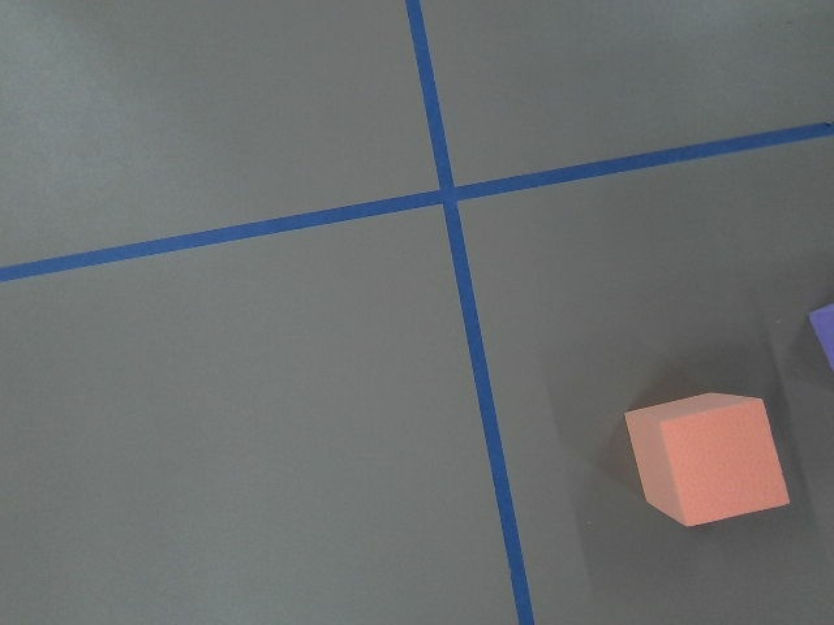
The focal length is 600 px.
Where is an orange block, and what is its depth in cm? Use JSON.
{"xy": [708, 458], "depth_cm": 33.5}
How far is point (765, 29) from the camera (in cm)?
42.0
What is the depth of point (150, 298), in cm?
41.6
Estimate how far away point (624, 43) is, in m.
0.42
